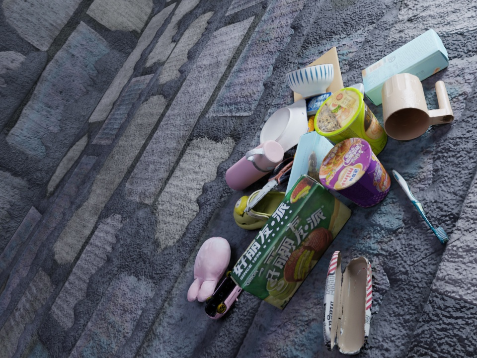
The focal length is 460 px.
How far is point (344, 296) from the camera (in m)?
0.706
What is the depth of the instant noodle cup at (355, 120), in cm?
90.5
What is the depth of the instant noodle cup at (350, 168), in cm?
84.8
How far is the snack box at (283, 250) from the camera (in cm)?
86.6
